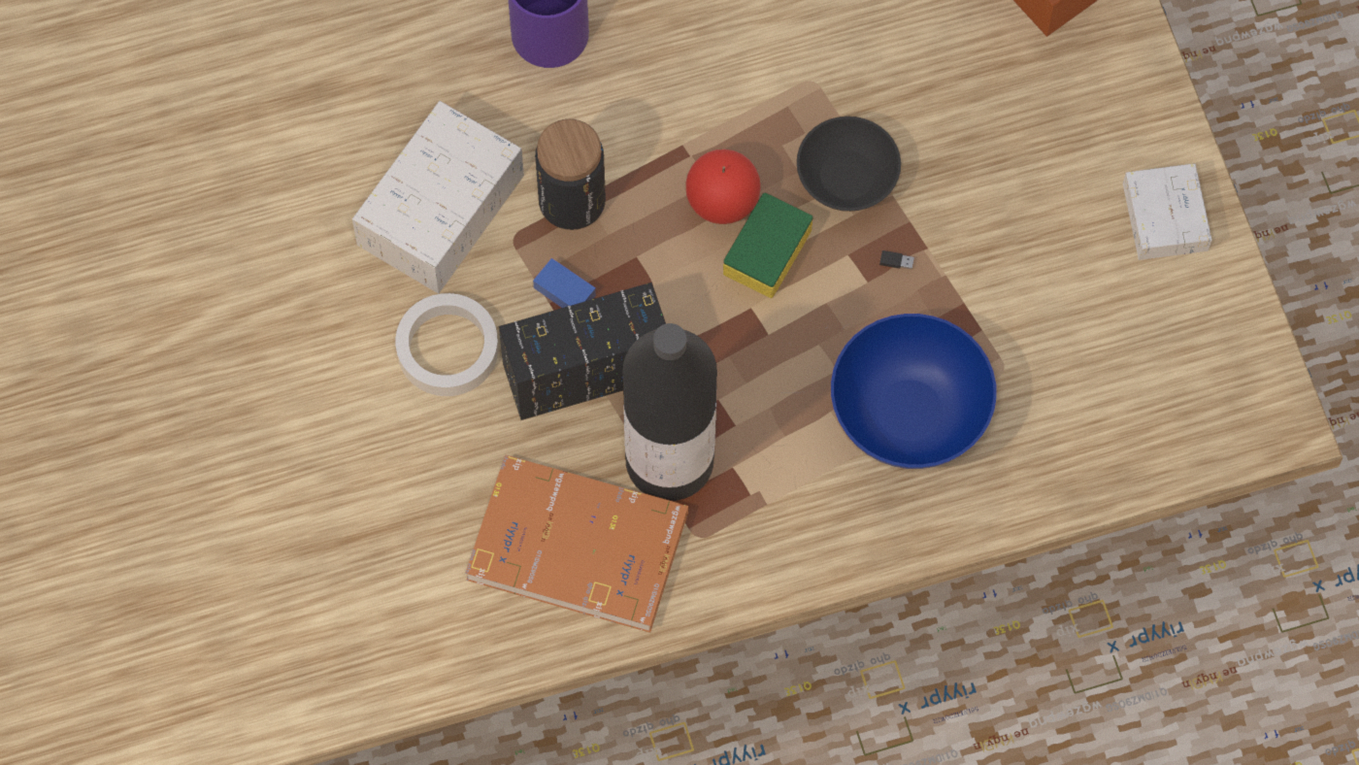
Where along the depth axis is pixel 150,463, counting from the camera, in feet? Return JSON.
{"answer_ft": 11.6}
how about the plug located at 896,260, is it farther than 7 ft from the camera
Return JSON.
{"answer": true}
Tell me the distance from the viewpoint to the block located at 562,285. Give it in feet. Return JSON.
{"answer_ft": 11.7}
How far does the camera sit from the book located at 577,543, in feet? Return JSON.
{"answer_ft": 11.4}
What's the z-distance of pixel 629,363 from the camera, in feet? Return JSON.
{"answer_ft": 10.8}
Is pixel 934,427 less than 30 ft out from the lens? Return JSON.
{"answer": true}
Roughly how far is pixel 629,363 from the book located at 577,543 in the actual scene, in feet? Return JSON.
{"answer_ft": 0.8}
